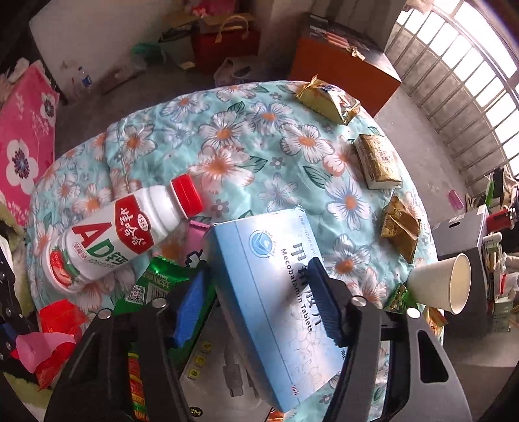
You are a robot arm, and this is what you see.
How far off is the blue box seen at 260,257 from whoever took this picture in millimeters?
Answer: about 110 millimeters
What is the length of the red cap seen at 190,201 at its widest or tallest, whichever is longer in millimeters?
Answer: about 39 millimeters
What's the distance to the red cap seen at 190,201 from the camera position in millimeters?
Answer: about 175 millimeters
